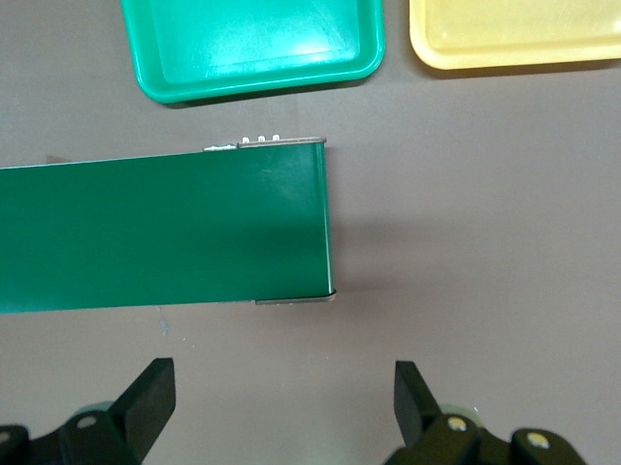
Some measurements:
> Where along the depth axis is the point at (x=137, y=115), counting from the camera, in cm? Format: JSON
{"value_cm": 41.2}
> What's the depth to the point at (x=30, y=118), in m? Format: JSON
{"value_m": 0.417}
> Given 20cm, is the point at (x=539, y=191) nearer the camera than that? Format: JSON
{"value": false}
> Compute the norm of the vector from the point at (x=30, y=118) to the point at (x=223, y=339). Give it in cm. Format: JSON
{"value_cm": 33.6}
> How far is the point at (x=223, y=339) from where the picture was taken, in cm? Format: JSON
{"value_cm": 46.8}
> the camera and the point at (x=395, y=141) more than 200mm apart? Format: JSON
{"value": true}
